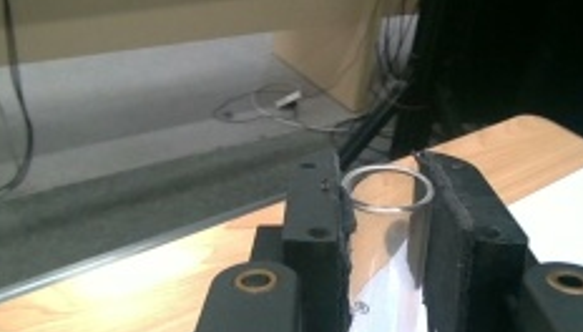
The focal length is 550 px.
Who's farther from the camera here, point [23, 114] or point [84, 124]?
Point [84, 124].
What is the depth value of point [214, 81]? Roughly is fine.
7 feet.
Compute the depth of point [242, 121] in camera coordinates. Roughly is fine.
6 feet.
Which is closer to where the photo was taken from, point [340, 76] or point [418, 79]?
Point [418, 79].
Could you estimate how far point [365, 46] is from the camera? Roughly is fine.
6 feet.
